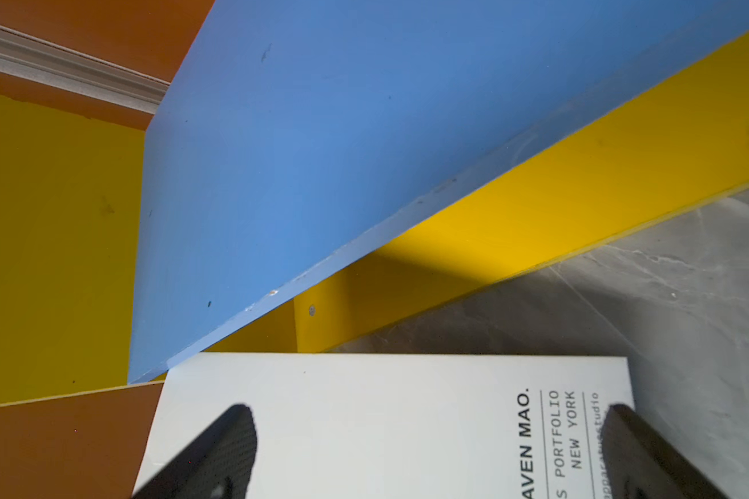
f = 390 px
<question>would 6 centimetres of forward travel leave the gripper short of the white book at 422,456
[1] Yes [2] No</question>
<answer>[2]</answer>
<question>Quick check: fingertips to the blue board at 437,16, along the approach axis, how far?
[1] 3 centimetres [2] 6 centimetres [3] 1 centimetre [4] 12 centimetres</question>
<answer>[2]</answer>
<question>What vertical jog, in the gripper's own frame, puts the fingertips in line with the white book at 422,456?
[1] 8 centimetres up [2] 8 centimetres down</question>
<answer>[2]</answer>
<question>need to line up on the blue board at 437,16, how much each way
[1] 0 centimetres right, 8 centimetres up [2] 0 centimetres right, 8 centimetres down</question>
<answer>[1]</answer>
